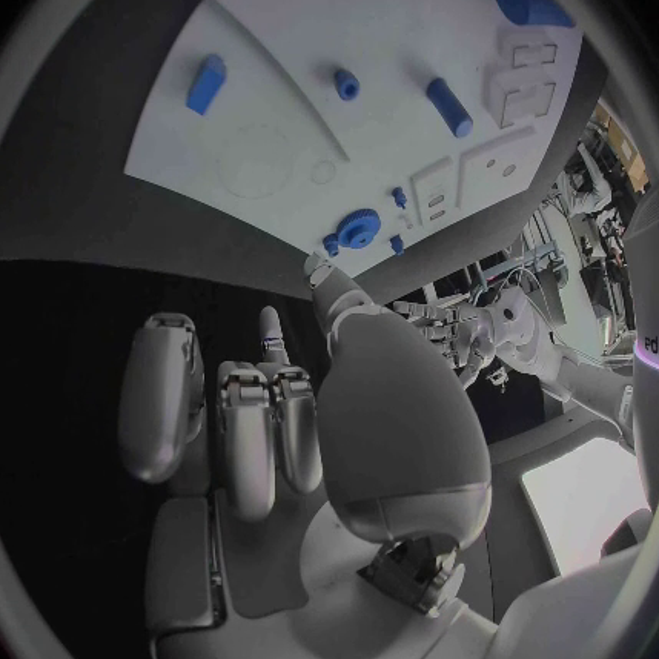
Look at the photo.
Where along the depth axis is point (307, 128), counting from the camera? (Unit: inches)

Approximately 5.0 inches

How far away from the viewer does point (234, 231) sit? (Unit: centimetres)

Approximately 20.2 centimetres

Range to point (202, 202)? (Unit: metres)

Approximately 0.146 metres

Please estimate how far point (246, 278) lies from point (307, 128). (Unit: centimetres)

Approximately 21.1 centimetres

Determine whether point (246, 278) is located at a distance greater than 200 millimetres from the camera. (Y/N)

Y

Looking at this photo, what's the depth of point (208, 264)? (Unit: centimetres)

Approximately 23.0 centimetres

